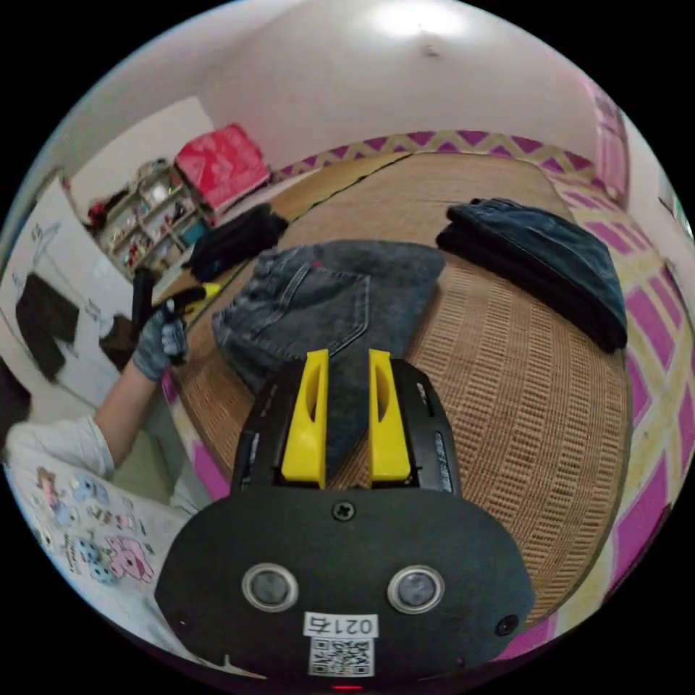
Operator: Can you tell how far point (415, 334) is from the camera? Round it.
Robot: 0.26 meters.
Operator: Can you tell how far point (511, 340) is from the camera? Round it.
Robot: 0.20 meters.
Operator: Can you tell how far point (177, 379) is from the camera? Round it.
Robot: 0.40 meters.
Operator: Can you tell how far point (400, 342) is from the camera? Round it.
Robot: 0.23 meters.
